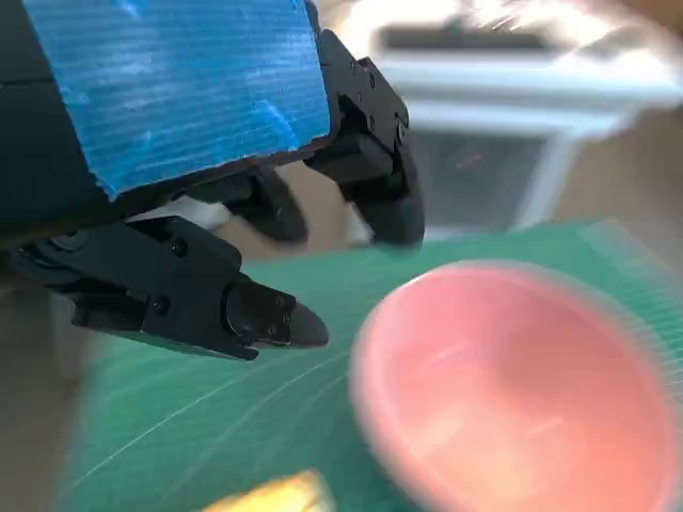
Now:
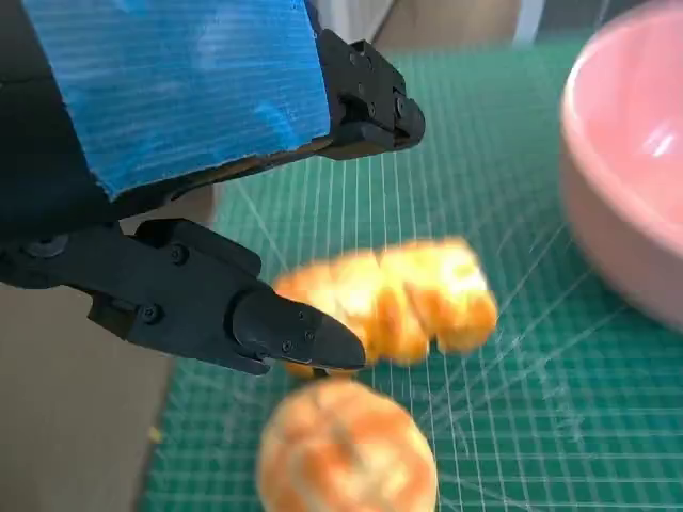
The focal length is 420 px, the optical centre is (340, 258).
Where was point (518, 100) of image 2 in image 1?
[369, 299]
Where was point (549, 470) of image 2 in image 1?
out of view
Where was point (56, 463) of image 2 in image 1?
out of view
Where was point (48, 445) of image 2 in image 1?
out of view
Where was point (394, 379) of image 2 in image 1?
out of view
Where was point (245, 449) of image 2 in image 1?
out of view
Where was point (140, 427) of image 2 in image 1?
out of view
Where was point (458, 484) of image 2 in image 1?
out of view
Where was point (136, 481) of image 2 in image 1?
out of view
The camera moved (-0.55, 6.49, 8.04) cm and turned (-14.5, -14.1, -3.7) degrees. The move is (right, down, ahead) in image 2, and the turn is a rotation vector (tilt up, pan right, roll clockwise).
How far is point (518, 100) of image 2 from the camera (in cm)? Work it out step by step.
In image 1: (369, 299)
Lens distortion: small
Corrected for the turn = (369, 299) rotated by (14.5, 14.1, 3.7) degrees = (479, 196)
Parallax in y = 196 - 100 = 96 px
Pixels from centre = 196 - 258 = -62 px
Depth = (focal length * move down - pixels from centre * move ahead) / parallax = (420 * 6.49 - (-62) * 8.04) / 96 = (2725.8 - (-498.48)) / 96 = 3224.28 / 96 = 33.6 cm
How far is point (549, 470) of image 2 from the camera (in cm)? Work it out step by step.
In image 1: out of view, so can't triangulate
Depth ≈ 18.7 cm
